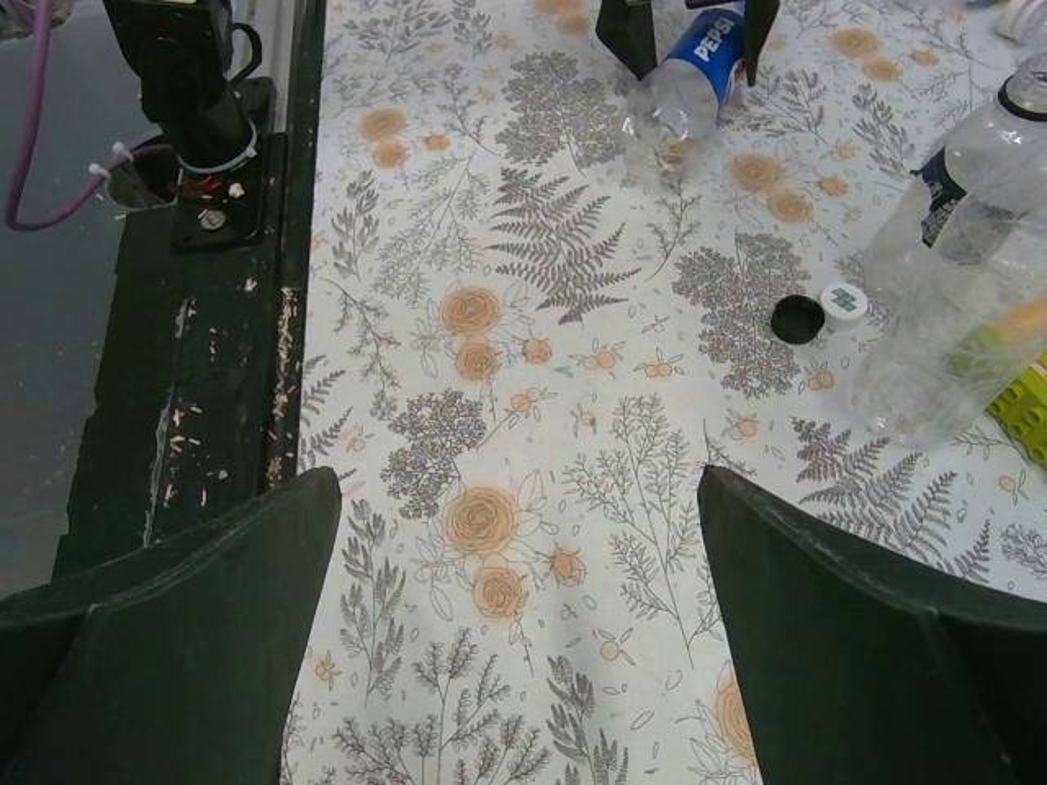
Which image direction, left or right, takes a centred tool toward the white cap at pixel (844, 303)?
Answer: Right.
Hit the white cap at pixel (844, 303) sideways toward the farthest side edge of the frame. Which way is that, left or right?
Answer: Left.
